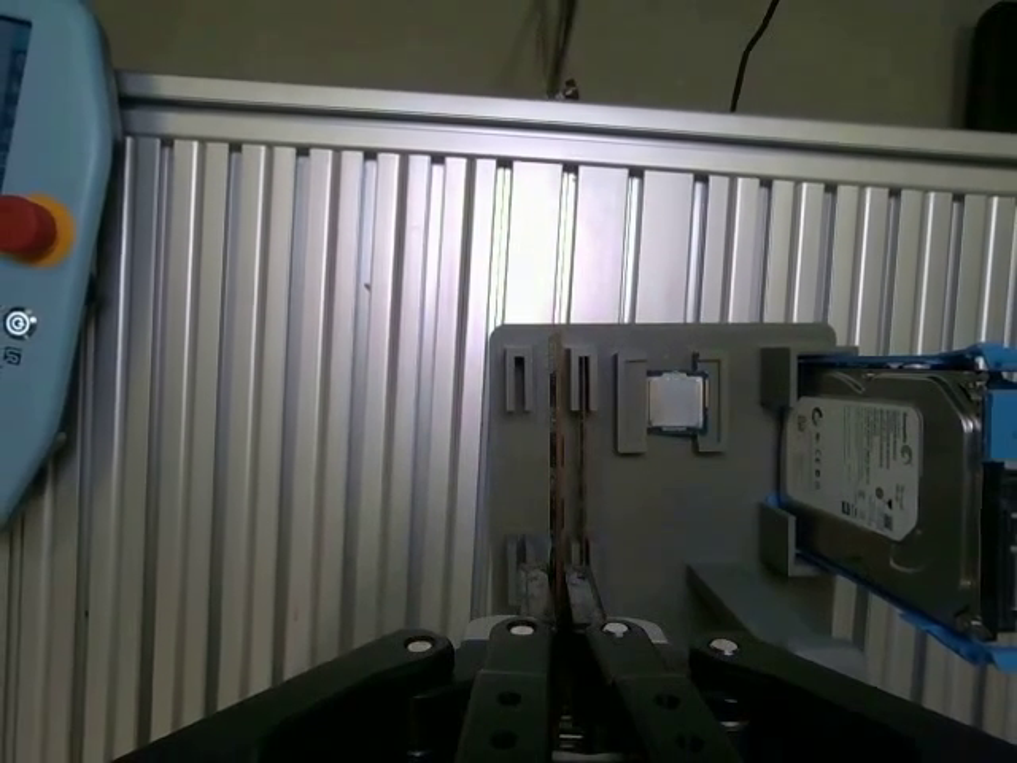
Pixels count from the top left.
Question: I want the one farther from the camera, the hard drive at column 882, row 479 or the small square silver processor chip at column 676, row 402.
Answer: The small square silver processor chip.

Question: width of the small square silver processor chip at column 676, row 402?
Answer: 3.1 centimetres.

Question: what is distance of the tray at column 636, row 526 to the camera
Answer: 37.0 centimetres.

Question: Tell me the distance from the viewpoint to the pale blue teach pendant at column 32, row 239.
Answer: 30.8 centimetres.

